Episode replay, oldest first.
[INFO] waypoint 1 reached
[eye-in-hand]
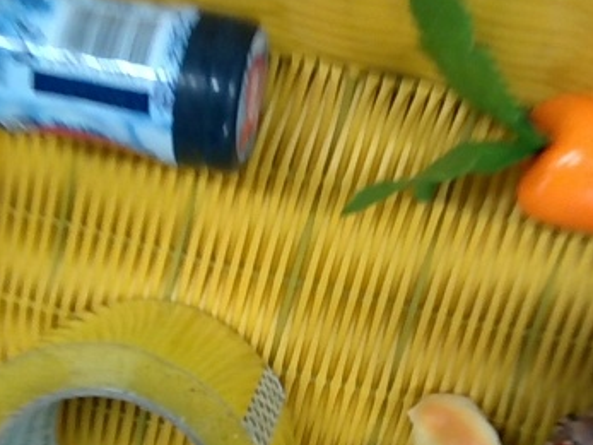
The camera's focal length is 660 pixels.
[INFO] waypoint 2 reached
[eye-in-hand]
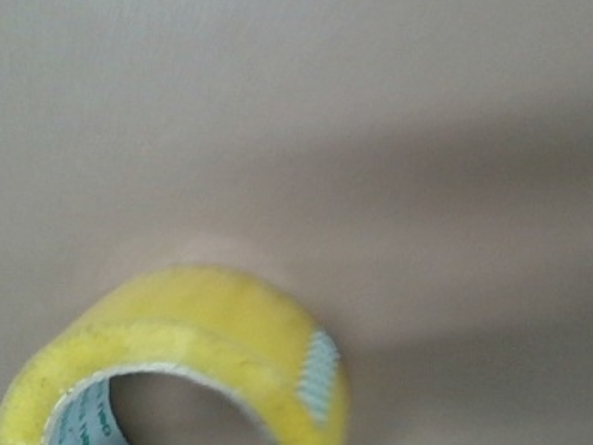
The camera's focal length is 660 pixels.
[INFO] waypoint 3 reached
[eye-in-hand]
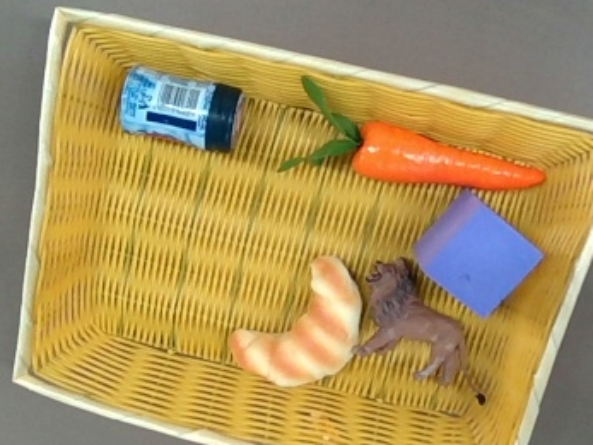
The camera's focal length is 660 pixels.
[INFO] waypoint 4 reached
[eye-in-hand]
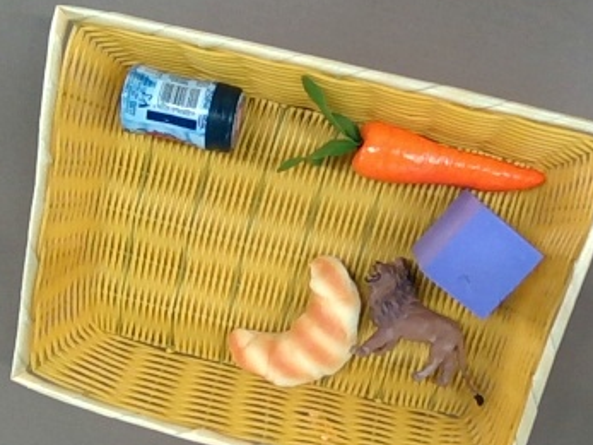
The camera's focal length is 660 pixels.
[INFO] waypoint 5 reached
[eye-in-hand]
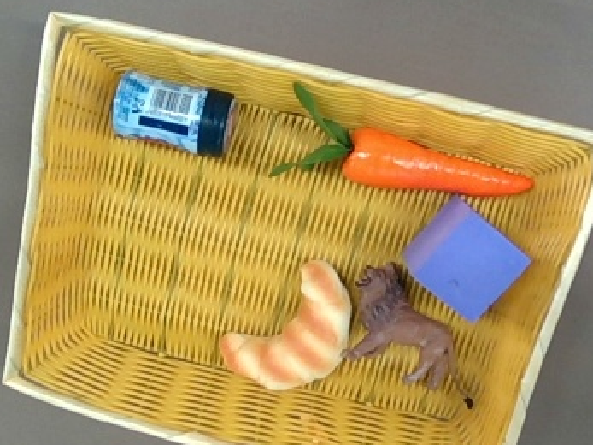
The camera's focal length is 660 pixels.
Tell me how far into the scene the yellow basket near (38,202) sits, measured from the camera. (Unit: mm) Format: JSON {"estimate_mm": 472}
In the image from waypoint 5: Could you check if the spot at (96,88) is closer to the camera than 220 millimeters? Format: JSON {"estimate": false}
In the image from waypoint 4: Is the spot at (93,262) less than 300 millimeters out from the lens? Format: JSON {"estimate": false}
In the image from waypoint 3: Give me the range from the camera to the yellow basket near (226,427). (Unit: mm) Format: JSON {"estimate_mm": 499}
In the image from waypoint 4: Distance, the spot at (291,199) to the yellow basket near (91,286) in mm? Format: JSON {"estimate_mm": 179}
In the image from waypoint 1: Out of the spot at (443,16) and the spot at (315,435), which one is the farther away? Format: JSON {"estimate": "spot at (315,435)"}
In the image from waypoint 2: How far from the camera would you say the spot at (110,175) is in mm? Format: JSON {"estimate_mm": 229}
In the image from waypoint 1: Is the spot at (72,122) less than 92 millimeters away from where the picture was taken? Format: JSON {"estimate": false}
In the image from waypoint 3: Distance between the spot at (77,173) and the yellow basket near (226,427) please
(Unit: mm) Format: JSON {"estimate_mm": 218}
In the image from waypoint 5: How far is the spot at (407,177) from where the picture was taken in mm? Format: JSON {"estimate_mm": 474}
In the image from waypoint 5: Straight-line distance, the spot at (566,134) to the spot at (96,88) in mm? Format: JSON {"estimate_mm": 327}
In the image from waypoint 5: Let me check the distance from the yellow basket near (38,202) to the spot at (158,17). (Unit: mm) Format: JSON {"estimate_mm": 158}
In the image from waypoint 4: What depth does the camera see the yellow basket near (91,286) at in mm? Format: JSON {"estimate_mm": 542}
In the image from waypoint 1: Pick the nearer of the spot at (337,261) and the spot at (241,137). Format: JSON {"estimate": "spot at (241,137)"}
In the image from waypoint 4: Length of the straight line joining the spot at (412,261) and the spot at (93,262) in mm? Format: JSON {"estimate_mm": 254}
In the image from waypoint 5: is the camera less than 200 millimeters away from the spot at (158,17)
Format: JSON {"estimate": false}
